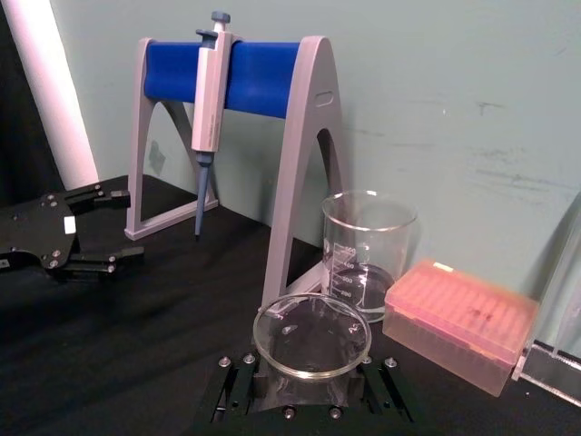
How far does the flask at x=310, y=322 lie from the point of view of this shot? Round it. Roughly 16 cm
How far does the spot at pixel x=42, y=371 lie from the point of view of this shot? Round it. Roughly 32 cm
Give the depth of the spot at pixel x=132, y=398 relative to the camera. Round it. Roughly 30 cm
The spot at pixel x=67, y=173 vs the spot at pixel x=135, y=140: is the first one nearer the camera? Return a boolean. False
